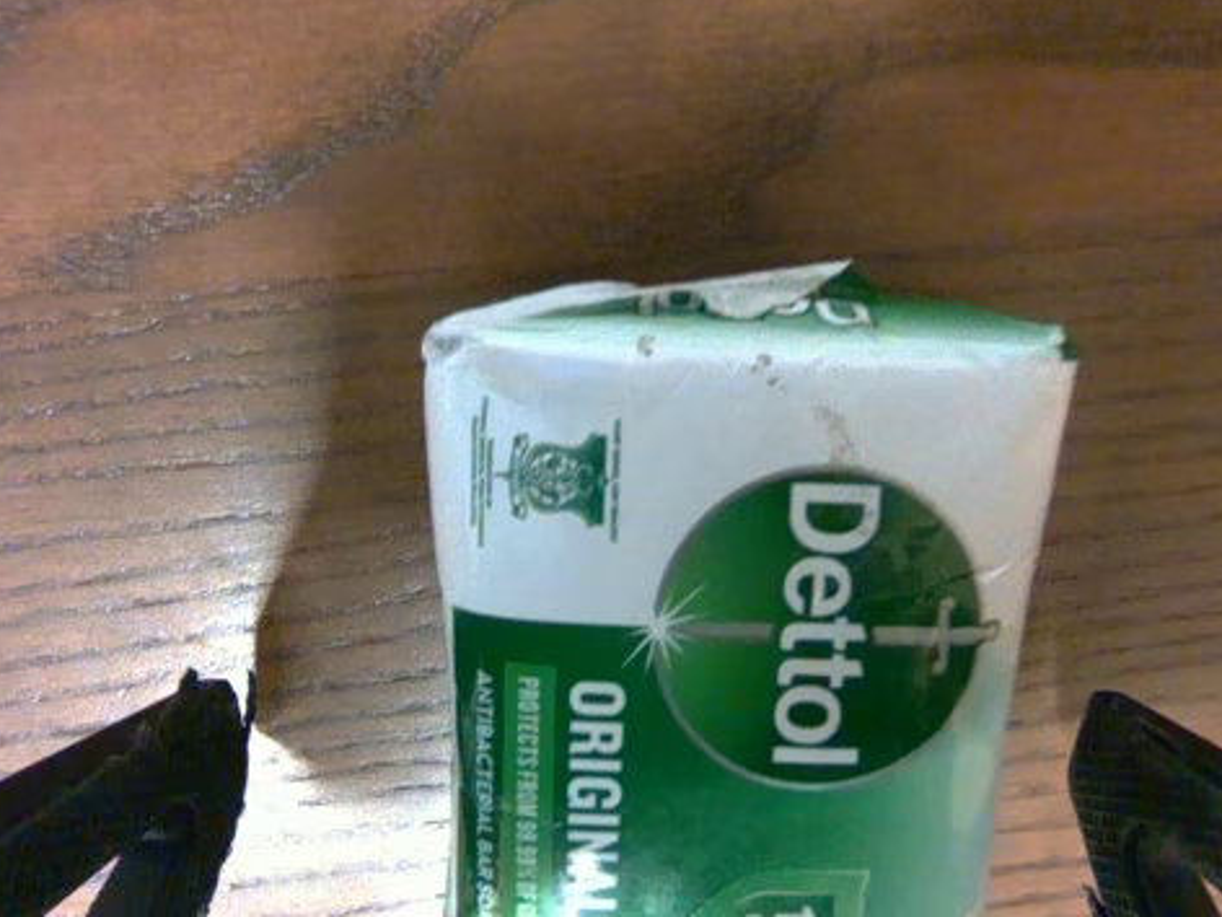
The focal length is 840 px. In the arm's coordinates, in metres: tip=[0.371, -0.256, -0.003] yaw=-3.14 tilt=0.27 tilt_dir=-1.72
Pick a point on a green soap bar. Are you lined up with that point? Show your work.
Green soap bar: at (757, 661)
Going straight down, the gripper lands at: (653, 755)
Gap right in the picture: about 0.007 m
Gap up in the picture: about 0.021 m
Picture right, in the arm's axes = (cos(yaw), sin(yaw)) = (cos(-3.14), sin(-3.14)) = (-1.000, -0.002)
Picture up, in the arm's axes = (-sin(yaw), cos(yaw)) = (0.002, -1.000)
Move = gap right * picture right + gap up * picture up = 0.007 * (-1.000, -0.002) + 0.021 * (0.002, -1.000) = (-0.007, -0.021) m
New position = tip + move = (0.371, -0.256) + (-0.007, -0.021) = (0.364, -0.277) m
Length of the move = sqrt((-0.007)^2 + (-0.021)^2) = 0.022 m
Lined up (within 0.02 m)? 0.022 >= 0.02, so no
